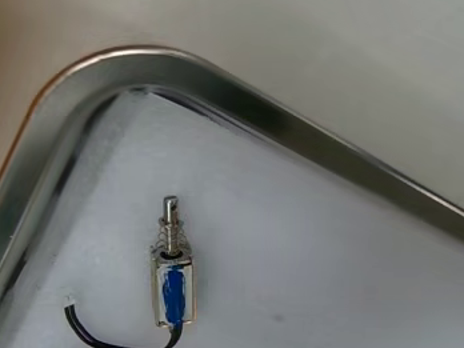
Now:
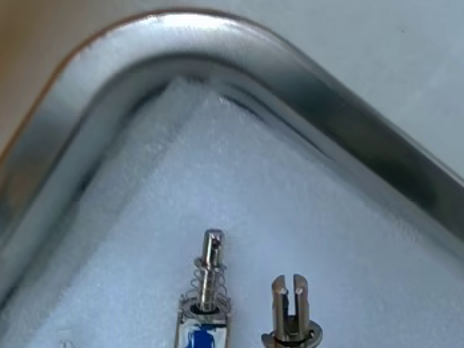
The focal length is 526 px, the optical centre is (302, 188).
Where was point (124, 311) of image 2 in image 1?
[108, 264]
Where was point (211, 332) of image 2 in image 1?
[180, 270]
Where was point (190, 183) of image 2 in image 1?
[144, 163]
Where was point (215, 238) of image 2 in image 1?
[172, 202]
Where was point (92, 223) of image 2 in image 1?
[71, 204]
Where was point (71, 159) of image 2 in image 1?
[54, 168]
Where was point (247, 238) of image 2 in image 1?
[195, 197]
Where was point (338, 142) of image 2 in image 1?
[254, 129]
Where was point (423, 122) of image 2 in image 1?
[318, 91]
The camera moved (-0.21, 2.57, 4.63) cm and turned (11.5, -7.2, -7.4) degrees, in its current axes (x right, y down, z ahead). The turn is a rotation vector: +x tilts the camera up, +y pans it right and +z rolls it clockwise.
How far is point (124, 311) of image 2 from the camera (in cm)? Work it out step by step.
Match in image 1: (108, 264)
Lens distortion: small
Without the rotation = (108, 264) rotated by (-11.5, 7.2, 7.4) degrees = (158, 349)
Parallax in y = 349 - 311 = 38 px
Pixels from centre = 349 - 188 = 161 px
Depth = (focal length · move down - pixels from centre · move ahead) / parallax = (526 · 2.57 - 161 · 4.63) / 38 = (1351.82 - 745.43) / 38 = 606.39 / 38 = 16.0 cm
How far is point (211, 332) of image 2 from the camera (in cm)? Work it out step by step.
Match in image 1: (180, 270)
Lens distortion: small
Without the rotation = (180, 270) rotated by (-11.5, 7.2, 7.4) degrees = (227, 367)
Parallax in y = 367 - 332 = 35 px
Pixels from centre = 367 - 188 = 179 px
Depth = (focal length · move down - pixels from centre · move ahead) / parallax = (526 · 2.57 - 179 · 4.63) / 35 = (1351.82 - 828.77) / 35 = 523.05 / 35 = 14.9 cm
